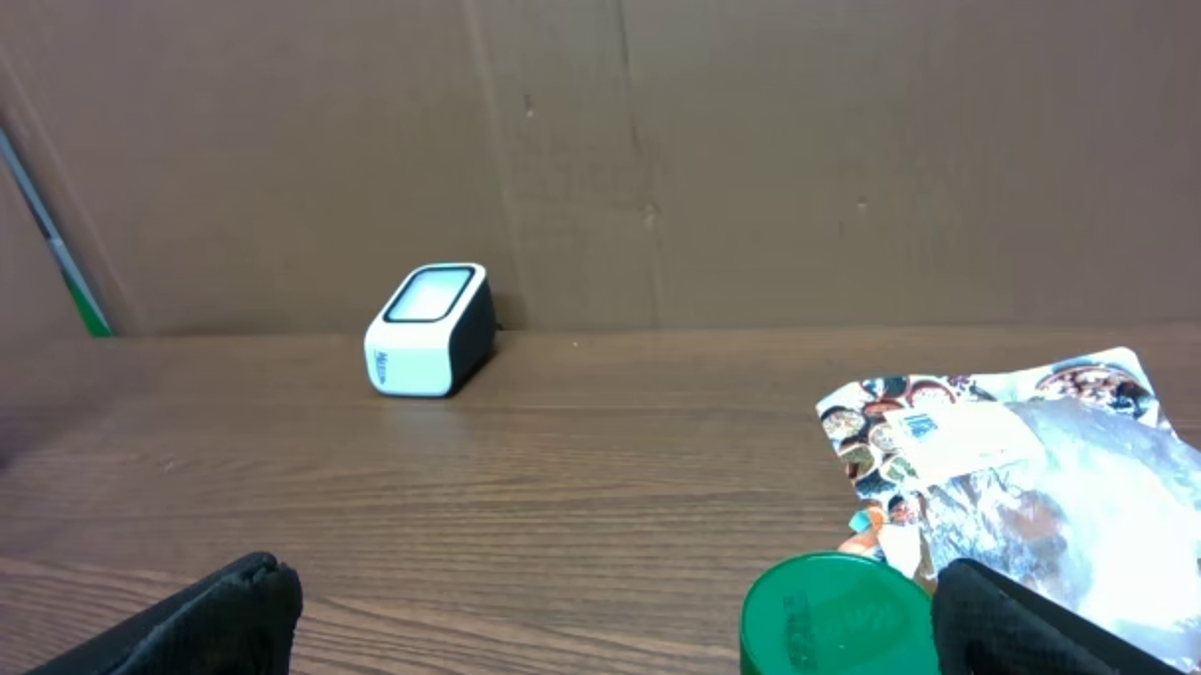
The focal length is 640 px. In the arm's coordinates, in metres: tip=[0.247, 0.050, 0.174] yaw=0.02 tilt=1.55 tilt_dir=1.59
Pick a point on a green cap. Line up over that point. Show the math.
Green cap: pixel (837, 652)
Spot straight below the gripper: below the image
Error right in the image ≈ 0.052 m
Error up in the image ≈ 0.069 m
Image right, in the arm's axes = (cos(yaw), sin(yaw)) = (cos(0.02), sin(0.02)) = (1.000, 0.020)
Image up, in the arm's axes = (-sin(yaw), cos(yaw)) = (-0.020, 1.000)
Move = error right × image right + error up × image up = 0.052 × (1.000, 0.020) + 0.069 × (-0.020, 1.000) = (0.051, 0.070) m
Goal = tip + move = (0.247, 0.050) + (0.051, 0.070) = (0.298, 0.120) m
Length of the move = √(0.051² + 0.070²) = 0.087 m
Lined up to begin with (within 0.02 m)? 0.087 ≥ 0.02, so no
